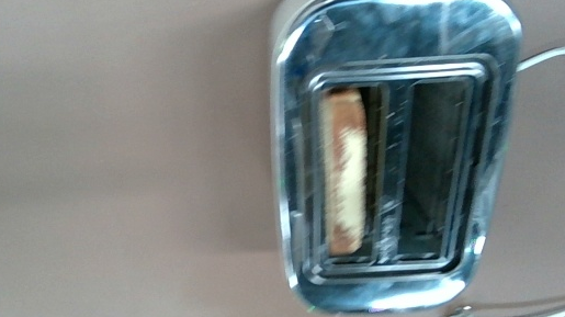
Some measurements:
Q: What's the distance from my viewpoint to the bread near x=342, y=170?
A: roughly 251 mm
